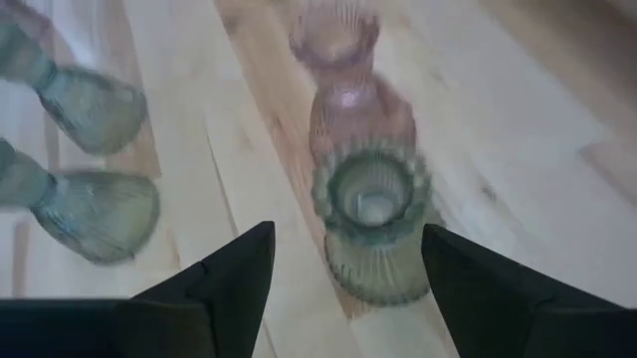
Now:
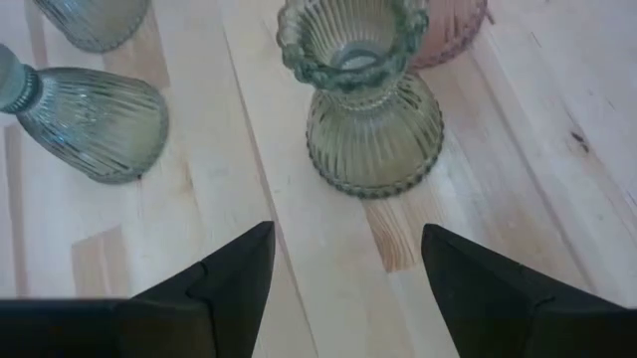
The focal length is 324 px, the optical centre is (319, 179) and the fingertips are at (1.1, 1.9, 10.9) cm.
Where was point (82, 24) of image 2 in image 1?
[89, 134]
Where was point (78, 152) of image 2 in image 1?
[80, 238]
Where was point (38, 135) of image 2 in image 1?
[48, 225]
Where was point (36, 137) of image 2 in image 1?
[46, 227]
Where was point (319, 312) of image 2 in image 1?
out of view
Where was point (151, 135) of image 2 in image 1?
[144, 219]
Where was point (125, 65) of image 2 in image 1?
[124, 163]
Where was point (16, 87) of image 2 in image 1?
[38, 188]
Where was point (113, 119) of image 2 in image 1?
[113, 209]
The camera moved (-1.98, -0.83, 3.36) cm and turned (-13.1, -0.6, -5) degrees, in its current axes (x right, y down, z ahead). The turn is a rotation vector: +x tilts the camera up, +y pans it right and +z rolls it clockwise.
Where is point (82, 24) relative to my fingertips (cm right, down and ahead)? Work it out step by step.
In image 1: (89, 134)
Lens distortion: small
With the camera's turn undone = (89, 134) rotated by (13.1, 0.6, 5) degrees = (87, 34)
Shift in y = 34 − 24 = 10 px
Pixels from centre = 34 − 179 = -145 px
Depth = (focal length × move down − pixels from centre × move ahead) ÷ shift = (324 × (-0.83) − (-145) × 3.36) ÷ 10 = (-268.92 − (-487.2)) ÷ 10 = 218.28 ÷ 10 = 21.8 cm
Right of the camera ≈ -16.2 cm
Down from the camera ≈ -10.6 cm
Offset = (right, down, depth) − fingertips = (-16.2, -10.6, 21.8) − (1.1, 1.9, 10.9) = (-17.3, -12.5, 10.9) cm
Would the fingertips close on that exact spot? no
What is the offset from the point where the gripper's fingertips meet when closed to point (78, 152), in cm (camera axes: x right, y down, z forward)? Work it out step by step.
In image 1: (80, 238)
Lens distortion: small
With the camera's turn undone = (80, 238) rotated by (13.1, 0.6, 5) degrees = (86, 143)
Shift in y = 143 − 152 = -9 px, too small to triangulate
Depth ≈ 17.7 cm
Right of the camera ≈ -13.4 cm
Down from the camera ≈ -1.5 cm
Offset = (right, down, depth) − fingertips = (-13.4, -1.5, 17.7) − (1.1, 1.9, 10.9) = (-14.5, -3.4, 6.8) cm
Would the fingertips close on that exact spot? no
